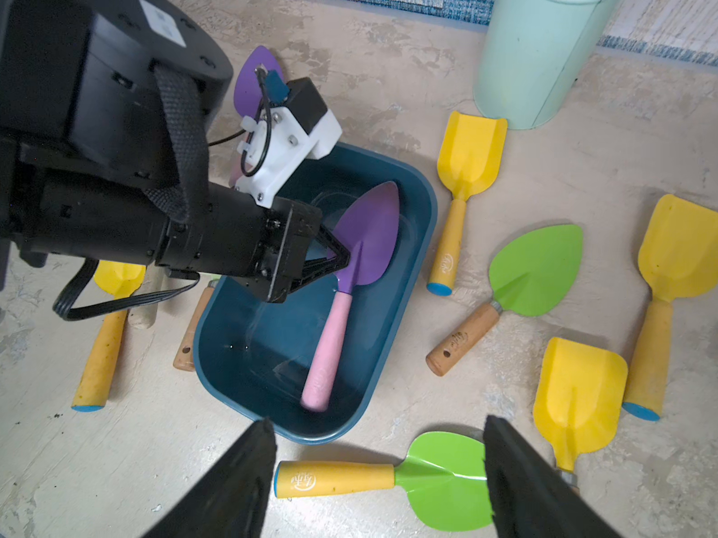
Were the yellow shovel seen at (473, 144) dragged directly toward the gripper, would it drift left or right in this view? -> Left
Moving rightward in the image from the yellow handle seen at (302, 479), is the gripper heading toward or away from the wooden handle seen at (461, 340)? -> Toward
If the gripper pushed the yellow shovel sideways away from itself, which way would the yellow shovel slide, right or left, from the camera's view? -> Right
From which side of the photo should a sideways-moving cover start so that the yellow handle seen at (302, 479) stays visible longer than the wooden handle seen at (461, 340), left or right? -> Right
